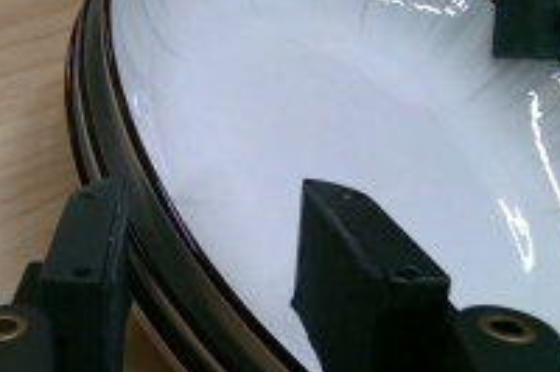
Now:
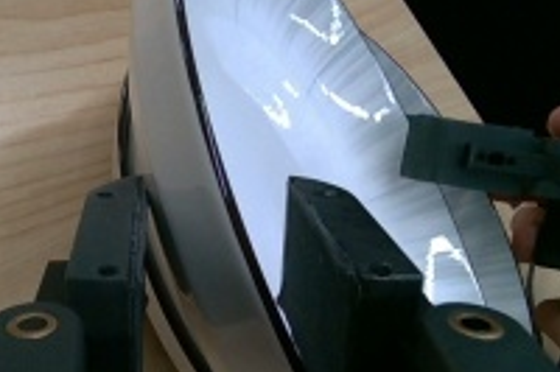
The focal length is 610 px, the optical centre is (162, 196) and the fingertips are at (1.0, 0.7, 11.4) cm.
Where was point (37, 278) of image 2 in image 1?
[19, 277]
